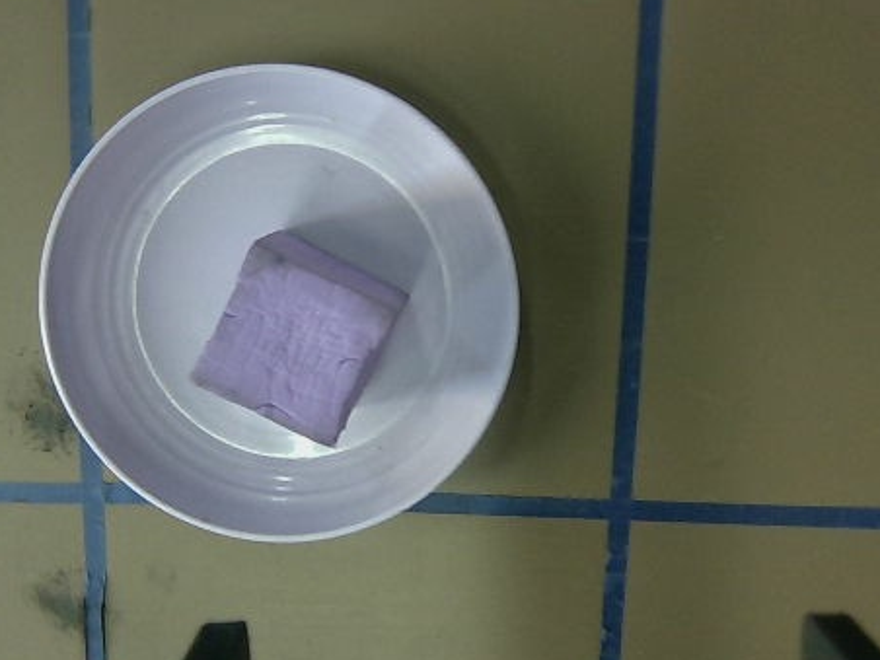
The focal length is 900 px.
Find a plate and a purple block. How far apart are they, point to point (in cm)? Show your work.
Plate: at (242, 154), depth: about 38.4 cm
Purple block: at (294, 345), depth: about 35.7 cm
Gap in the image plane: about 8.5 cm
Depth gap = 38.4 - 35.7 = 2.7 cm
Straight-line distance = sqrt(gap in the image plane^2 + depth gap^2) = sqrt(8.5^2 + 2.7^2) = 8.9 cm
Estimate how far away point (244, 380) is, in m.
0.360
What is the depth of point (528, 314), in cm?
39.3
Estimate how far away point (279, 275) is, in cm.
35.7
